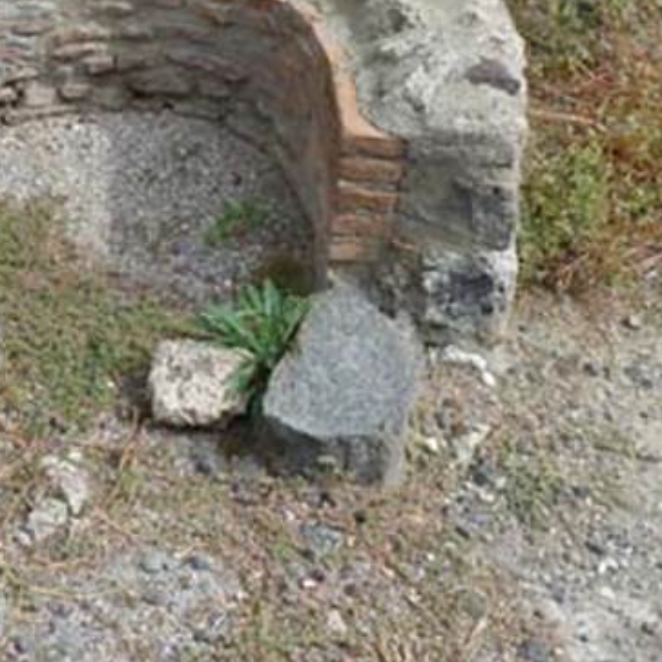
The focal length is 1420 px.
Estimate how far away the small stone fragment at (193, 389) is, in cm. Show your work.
Edges: (146, 381), (250, 381)
True size ≈ 20.1 cm
Size in pixels = 250 − 146 = 104 px
Depth = focal length × true size ÷ size in pixels = 1420 × 20.1 ÷ 104 = 274.4 cm
